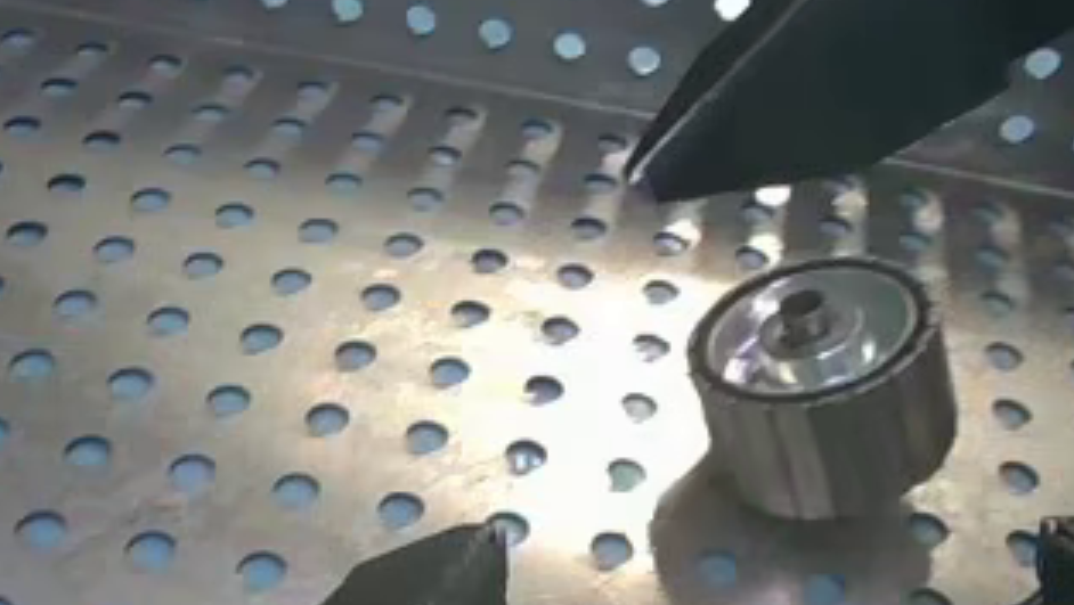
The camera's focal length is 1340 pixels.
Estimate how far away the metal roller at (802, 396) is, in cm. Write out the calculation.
Real size ≈ 3.3 cm
Edges: (707, 420), (946, 360)
Size in pixels = √((946 - 707)² + (420 - 360)²) = 246 px
Depth = focal length × real size / size in pixels = 1340 × 3.3 / 246 = 18.0 cm
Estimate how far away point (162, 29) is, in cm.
26.5
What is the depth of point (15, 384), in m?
0.192
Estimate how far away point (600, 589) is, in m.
0.179
